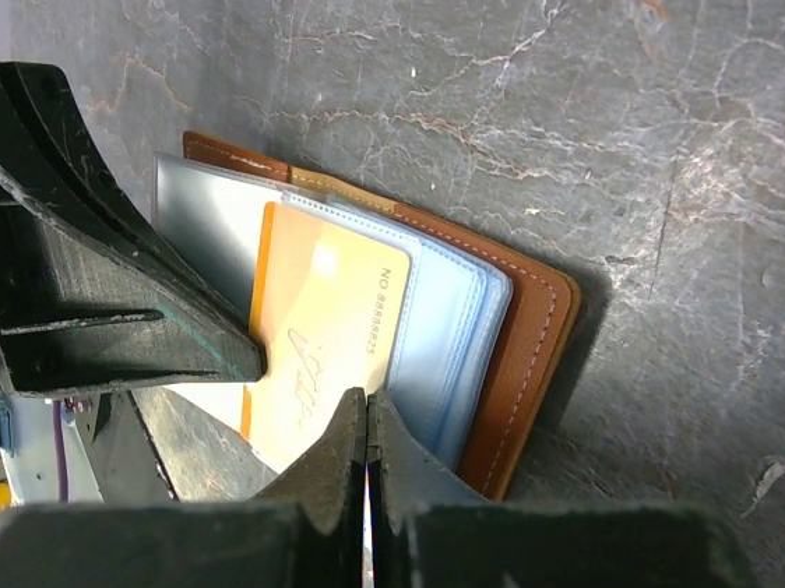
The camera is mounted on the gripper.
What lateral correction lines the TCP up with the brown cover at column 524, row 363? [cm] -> From here, 3.5 centimetres right.
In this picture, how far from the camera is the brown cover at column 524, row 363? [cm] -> I'd say 11.9 centimetres.
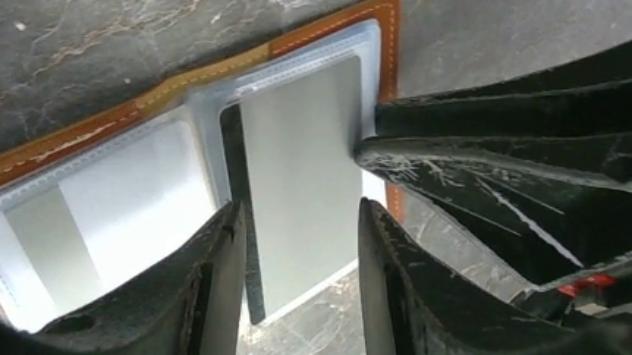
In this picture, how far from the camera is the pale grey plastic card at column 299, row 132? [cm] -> I'd say 18.2 centimetres.
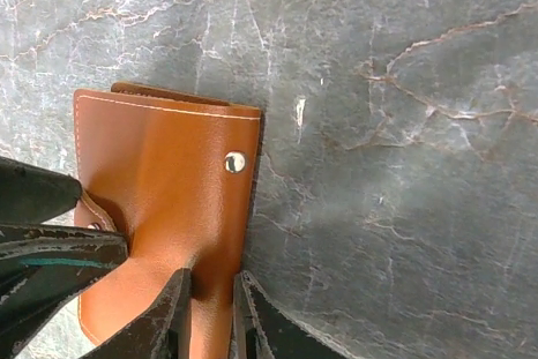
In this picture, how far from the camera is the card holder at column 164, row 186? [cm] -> I'd say 14.9 centimetres.
